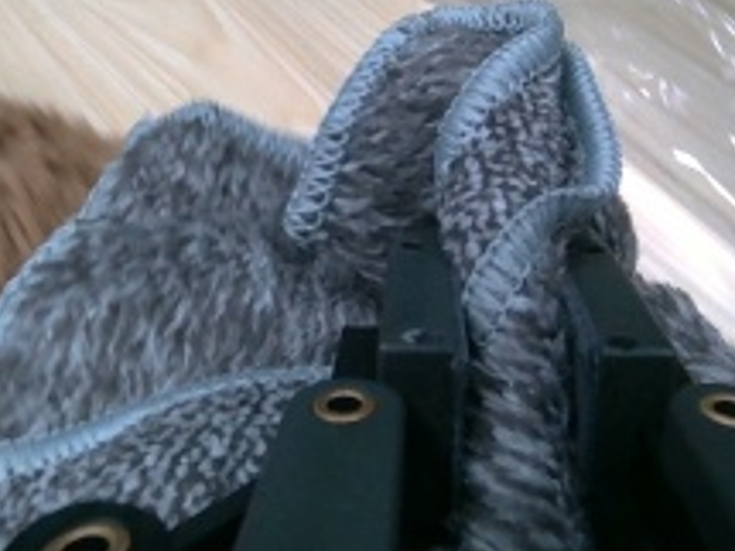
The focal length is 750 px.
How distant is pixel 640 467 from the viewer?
0.241 feet

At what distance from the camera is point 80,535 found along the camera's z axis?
0.060 meters

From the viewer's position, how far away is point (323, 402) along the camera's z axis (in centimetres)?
7.1

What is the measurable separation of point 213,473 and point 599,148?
67 millimetres

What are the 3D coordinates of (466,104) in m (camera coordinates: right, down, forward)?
(0.014, -0.024, 0.100)

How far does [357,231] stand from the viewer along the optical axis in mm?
108

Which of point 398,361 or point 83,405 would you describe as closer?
point 398,361

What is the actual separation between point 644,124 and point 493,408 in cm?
24.2

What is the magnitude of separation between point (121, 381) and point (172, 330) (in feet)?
0.034

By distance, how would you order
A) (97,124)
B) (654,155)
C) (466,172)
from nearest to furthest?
(466,172) < (654,155) < (97,124)

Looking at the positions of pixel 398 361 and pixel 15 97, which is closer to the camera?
pixel 398 361

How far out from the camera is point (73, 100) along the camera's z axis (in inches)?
12.85

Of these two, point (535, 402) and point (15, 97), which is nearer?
point (535, 402)

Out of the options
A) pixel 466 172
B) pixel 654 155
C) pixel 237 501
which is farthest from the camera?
pixel 654 155

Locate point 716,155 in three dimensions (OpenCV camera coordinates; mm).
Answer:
(135, -46, 277)

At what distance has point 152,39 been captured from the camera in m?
0.347

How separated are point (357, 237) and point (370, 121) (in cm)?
1.7

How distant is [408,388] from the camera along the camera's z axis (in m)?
0.074

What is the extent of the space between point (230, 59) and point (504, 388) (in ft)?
0.936

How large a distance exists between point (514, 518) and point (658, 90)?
0.269m

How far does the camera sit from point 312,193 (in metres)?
0.109

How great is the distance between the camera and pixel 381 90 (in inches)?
4.32

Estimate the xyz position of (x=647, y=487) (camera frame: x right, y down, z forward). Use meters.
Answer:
(0.028, 0.021, 0.072)
